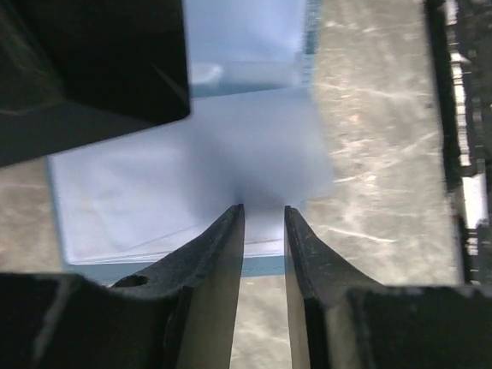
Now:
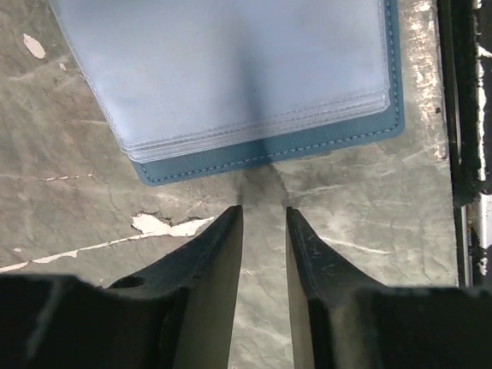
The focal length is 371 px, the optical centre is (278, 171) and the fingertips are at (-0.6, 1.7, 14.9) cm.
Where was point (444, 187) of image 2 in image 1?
[437, 174]
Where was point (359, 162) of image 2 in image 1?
[369, 154]
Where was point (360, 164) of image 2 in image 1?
[370, 156]
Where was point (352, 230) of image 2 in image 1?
[364, 221]
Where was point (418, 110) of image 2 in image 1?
[412, 107]
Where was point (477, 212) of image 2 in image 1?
[461, 196]
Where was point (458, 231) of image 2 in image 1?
[449, 215]
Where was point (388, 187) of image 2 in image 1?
[393, 177]
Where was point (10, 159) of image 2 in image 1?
[36, 168]
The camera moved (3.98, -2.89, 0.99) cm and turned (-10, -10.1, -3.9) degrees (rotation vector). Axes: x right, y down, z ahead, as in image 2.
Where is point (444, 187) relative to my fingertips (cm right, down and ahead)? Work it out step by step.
Match in image 1: (437, 174)
Lens distortion: small
Without the rotation = (437, 174) rotated by (10, 10.1, 3.9) degrees = (526, 120)
Disparity in x = 526 - 444 = 82 px
Pixels from centre = 526 - 278 = 248 px
Depth = (focal length * move right - pixels from centre * move ahead) / disparity = (371 * 3.98 - 248 * 0.99) / 82 = (1476.58 - 245.52) / 82 = 1231.06 / 82 = 15.0 cm
Right of the camera = (x - centre x) * depth / focal length = (444 - 278) * 15.0 / 371 = 6.7 cm
Down from the camera = (y - centre y) * depth / focal length = (187 - 171) * 15.0 / 371 = 0.6 cm
From the fingertips = (right, down, depth) - fingertips = (6.7, 0.6, 15.0) - (-0.6, 1.7, 14.9) = (7.3, -1.1, 0.1) cm
Would closing now pinch that exact spot? no
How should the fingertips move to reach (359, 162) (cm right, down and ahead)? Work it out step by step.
Match in image 1: (369, 154)
Lens distortion: small
Without the rotation = (369, 154) rotated by (10, 10.1, 3.9) degrees = (449, 94)
Disparity in x = 449 - 359 = 90 px
Pixels from centre = 449 - 278 = 171 px
Depth = (focal length * move right - pixels from centre * move ahead) / disparity = (371 * 3.98 - 171 * 0.99) / 90 = (1476.58 - 169.29) / 90 = 1307.29 / 90 = 14.5 cm
Right of the camera = (x - centre x) * depth / focal length = (359 - 278) * 14.5 / 371 = 3.2 cm
Down from the camera = (y - centre y) * depth / focal length = (162 - 171) * 14.5 / 371 = -0.4 cm
From the fingertips = (right, down, depth) - fingertips = (3.2, -0.4, 14.5) - (-0.6, 1.7, 14.9) = (3.8, -2.1, -0.4) cm
Would closing now pinch that exact spot? maybe
